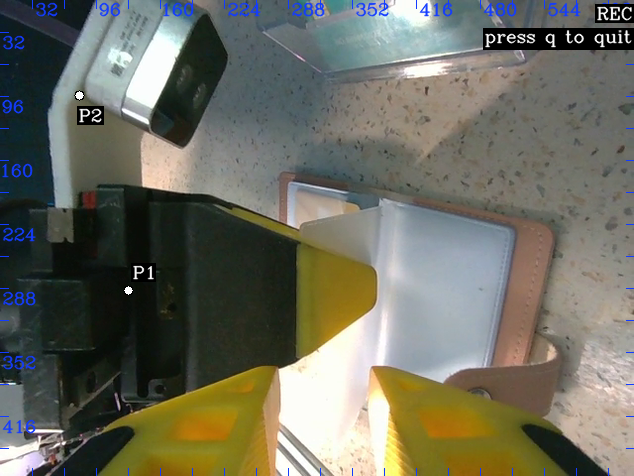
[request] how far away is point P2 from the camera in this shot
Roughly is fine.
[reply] The depth is 118 millimeters.
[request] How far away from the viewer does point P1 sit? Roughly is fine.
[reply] I'd say 116 millimeters.
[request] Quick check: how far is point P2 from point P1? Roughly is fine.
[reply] 61 millimeters
